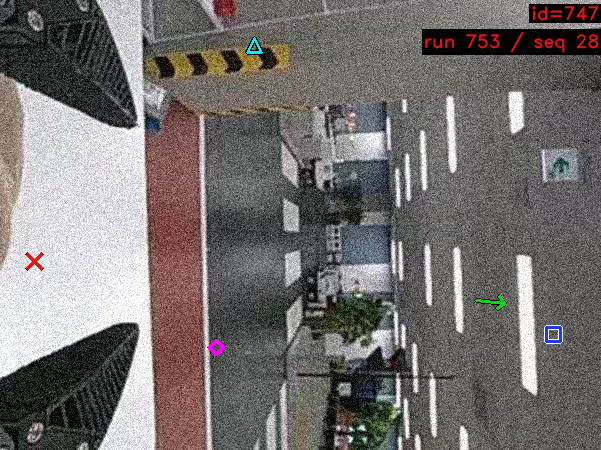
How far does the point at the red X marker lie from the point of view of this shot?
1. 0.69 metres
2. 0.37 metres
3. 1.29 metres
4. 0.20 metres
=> 2. 0.37 metres
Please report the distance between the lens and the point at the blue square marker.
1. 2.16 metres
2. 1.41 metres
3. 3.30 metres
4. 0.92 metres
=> 3. 3.30 metres
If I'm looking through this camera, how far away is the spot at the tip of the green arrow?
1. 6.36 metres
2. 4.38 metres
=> 2. 4.38 metres
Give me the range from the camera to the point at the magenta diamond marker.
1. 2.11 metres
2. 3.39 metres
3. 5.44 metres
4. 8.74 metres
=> 2. 3.39 metres
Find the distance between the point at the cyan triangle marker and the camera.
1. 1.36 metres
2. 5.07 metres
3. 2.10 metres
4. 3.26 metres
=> 3. 2.10 metres
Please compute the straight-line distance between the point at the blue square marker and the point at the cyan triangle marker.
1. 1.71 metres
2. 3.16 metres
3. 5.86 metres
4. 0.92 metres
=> 2. 3.16 metres
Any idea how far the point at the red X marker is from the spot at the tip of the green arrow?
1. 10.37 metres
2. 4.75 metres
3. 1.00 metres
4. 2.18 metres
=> 2. 4.75 metres
